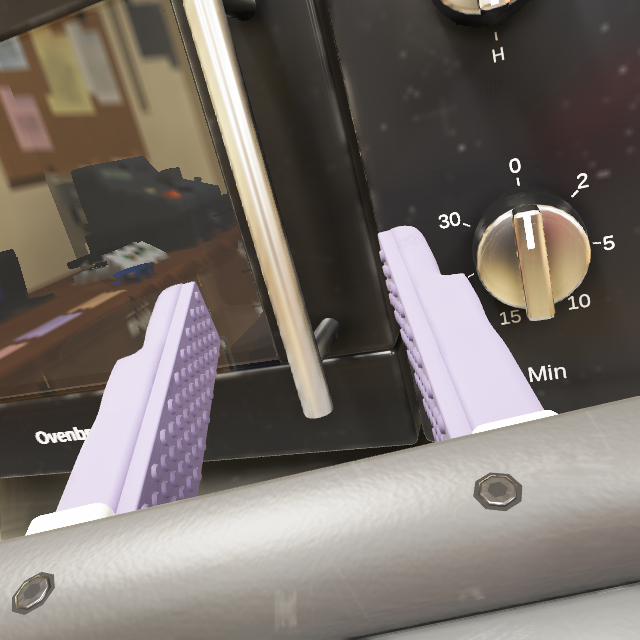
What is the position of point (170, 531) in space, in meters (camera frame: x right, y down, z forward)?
(-0.017, 0.024, 0.065)

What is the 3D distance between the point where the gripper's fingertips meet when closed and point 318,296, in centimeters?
9.6

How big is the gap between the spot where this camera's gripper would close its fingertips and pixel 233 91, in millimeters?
74

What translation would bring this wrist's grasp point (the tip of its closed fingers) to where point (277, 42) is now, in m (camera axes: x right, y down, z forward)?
(-0.009, -0.095, 0.063)

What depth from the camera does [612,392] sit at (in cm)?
23.0

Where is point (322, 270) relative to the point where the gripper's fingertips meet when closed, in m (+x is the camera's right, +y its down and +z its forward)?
(0.008, -0.013, 0.091)

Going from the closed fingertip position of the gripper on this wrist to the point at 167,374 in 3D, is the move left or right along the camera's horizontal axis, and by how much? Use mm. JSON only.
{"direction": "left", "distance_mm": 24}

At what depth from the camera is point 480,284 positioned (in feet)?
0.748

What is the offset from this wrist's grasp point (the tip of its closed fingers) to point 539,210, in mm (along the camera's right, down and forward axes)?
(76, -27, 31)

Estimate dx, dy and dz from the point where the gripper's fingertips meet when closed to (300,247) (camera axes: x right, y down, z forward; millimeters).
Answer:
(-2, -22, 90)

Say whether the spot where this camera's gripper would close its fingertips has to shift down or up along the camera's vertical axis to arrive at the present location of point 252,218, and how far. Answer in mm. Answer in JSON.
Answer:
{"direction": "up", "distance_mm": 26}

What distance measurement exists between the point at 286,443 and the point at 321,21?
18.3 cm

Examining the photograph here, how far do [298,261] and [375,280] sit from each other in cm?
3.4

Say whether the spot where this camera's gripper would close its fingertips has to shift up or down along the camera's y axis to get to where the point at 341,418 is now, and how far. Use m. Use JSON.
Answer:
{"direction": "down", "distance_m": 0.054}

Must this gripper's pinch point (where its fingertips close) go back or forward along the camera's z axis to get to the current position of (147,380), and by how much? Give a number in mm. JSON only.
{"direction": "back", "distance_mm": 38}

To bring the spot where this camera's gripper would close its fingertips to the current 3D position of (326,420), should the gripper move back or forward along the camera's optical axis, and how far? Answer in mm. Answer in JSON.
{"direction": "forward", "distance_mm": 117}

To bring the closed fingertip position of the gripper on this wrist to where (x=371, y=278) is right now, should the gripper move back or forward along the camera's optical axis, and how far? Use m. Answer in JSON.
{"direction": "forward", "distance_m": 0.086}

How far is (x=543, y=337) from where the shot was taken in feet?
0.752

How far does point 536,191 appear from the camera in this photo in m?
0.209

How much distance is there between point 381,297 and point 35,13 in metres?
0.182
